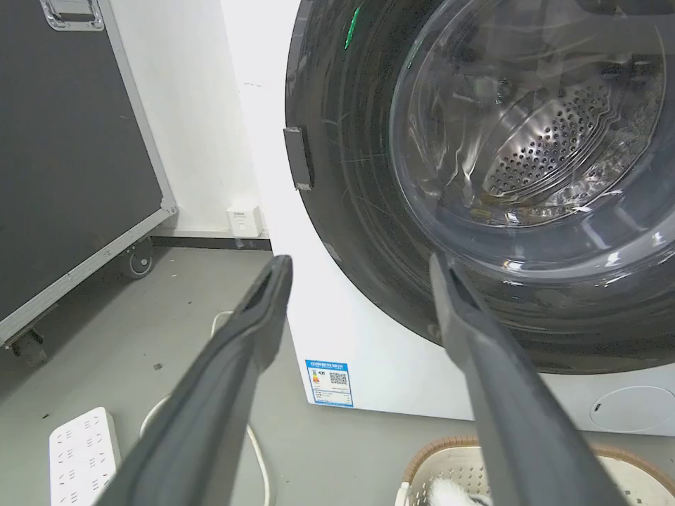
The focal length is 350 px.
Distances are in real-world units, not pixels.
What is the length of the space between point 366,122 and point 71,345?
3.037 ft

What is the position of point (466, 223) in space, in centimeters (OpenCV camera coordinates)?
(15.4, -3.5, 39.8)

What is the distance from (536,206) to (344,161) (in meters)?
0.23

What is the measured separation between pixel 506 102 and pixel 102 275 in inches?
49.00

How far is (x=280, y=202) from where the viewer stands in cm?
40.2

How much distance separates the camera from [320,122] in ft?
1.05

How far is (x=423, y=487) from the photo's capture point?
0.37 metres

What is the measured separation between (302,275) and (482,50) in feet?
1.05

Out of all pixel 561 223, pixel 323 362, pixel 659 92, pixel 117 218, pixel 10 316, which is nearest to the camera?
pixel 659 92

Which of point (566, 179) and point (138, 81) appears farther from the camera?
point (138, 81)

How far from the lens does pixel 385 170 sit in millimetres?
356

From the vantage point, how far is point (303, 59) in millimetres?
290

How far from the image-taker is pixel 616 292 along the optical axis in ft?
1.06

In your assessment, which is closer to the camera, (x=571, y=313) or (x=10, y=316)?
(x=571, y=313)

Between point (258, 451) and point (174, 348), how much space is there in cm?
36.2

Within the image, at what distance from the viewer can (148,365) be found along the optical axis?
0.78 meters

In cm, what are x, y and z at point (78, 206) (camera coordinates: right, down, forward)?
(-59.5, -10.8, 83.6)

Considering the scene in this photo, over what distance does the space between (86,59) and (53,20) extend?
94 millimetres

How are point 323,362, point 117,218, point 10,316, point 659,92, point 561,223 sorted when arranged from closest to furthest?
point 659,92 < point 561,223 < point 323,362 < point 10,316 < point 117,218

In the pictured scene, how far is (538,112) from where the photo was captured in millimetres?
326

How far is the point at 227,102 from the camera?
0.93 meters

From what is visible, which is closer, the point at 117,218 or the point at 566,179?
the point at 566,179

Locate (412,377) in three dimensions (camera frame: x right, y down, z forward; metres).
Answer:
(0.111, 0.185, 0.508)
